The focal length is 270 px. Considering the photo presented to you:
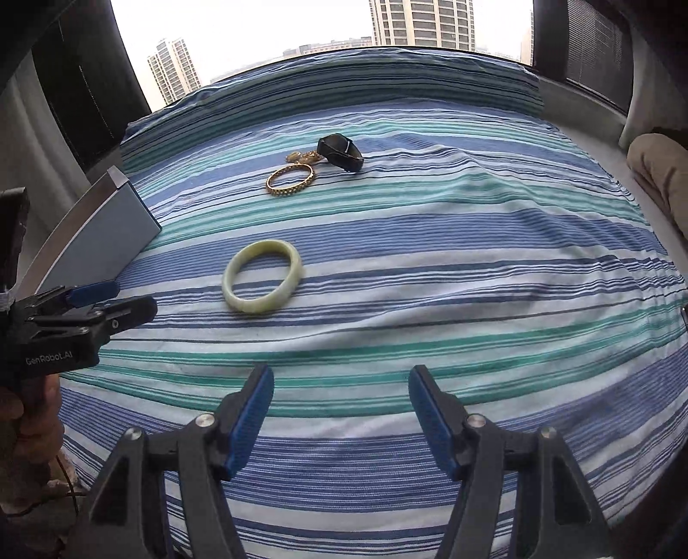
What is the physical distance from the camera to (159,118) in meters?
0.485

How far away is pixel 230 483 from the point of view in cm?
14.0

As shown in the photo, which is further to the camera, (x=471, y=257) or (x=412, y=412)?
(x=471, y=257)

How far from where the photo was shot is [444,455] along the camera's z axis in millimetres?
70

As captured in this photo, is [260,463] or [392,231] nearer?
[260,463]

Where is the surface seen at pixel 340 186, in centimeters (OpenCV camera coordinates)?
(0.0, -13.1, 29.6)

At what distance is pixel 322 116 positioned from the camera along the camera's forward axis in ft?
1.499

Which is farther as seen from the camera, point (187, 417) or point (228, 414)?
point (187, 417)

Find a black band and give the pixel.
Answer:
(341, 153)

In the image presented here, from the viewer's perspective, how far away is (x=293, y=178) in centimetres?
32.4

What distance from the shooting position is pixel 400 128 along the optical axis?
0.373m

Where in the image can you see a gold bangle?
(290, 179)

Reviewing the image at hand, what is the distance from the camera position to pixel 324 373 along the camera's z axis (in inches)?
7.08

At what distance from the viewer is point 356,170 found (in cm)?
30.3

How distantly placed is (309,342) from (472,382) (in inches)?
4.73

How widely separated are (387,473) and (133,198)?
16.43 inches

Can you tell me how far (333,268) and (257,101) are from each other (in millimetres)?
539

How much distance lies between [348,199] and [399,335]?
0.170 meters

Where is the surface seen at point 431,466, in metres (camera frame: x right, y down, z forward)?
(0.057, 0.105, 0.132)
